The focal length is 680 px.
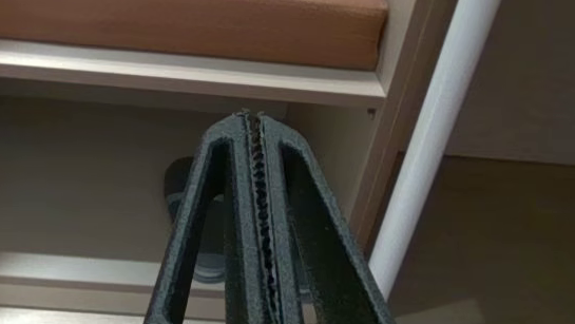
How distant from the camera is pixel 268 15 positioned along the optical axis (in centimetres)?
81.1

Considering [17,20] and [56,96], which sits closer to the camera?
[17,20]

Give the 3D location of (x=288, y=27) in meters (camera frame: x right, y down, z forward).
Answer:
(-0.002, -0.158, 0.824)

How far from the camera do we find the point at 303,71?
850 mm

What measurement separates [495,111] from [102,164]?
85.7 cm

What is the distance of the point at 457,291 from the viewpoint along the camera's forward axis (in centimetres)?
120.6

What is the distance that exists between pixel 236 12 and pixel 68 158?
1.739ft

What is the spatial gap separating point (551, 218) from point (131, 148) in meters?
0.843

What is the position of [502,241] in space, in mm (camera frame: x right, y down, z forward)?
(396, 151, 1345)

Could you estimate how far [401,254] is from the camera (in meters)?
0.877

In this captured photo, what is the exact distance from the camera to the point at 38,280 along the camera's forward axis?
96.6 cm

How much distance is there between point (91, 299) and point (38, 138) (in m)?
0.363

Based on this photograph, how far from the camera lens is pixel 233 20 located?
0.807 m

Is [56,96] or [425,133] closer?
[425,133]

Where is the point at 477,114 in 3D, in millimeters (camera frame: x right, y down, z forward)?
(398, -99, 1538)

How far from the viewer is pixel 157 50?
2.659 feet

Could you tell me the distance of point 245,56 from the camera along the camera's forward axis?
0.836 m

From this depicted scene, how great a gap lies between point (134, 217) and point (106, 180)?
0.335ft

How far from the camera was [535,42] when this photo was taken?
1463 mm

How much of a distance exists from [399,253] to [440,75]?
0.243 m
